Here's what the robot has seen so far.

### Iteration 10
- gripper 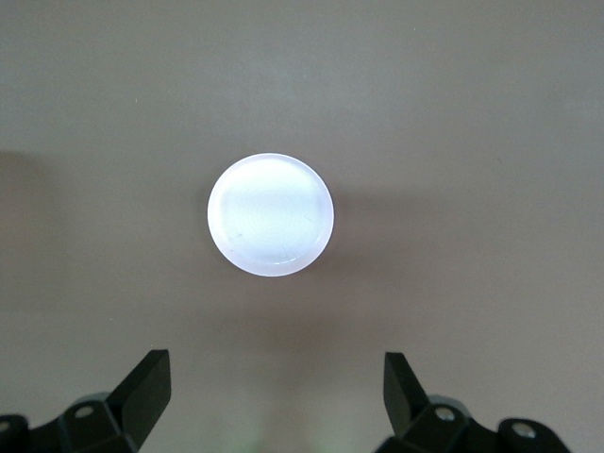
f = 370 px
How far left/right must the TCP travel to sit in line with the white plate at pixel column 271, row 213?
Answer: 3.5 cm to the left, roughly.

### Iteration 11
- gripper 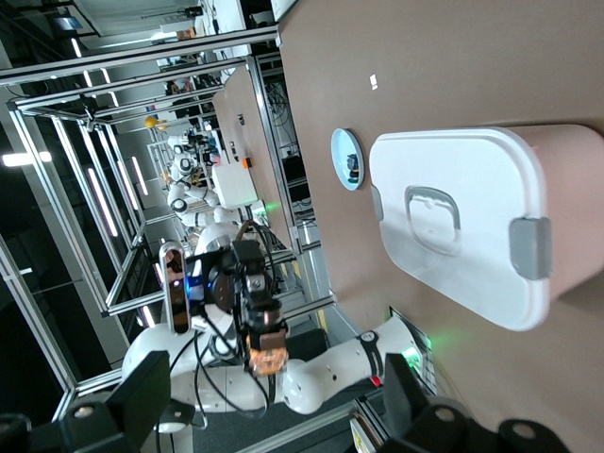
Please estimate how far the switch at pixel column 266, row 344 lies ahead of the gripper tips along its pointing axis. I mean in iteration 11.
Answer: Roughly 16.4 cm ahead of the tips.
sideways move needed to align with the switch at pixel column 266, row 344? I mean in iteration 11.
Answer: Roughly 2.2 cm to the left.
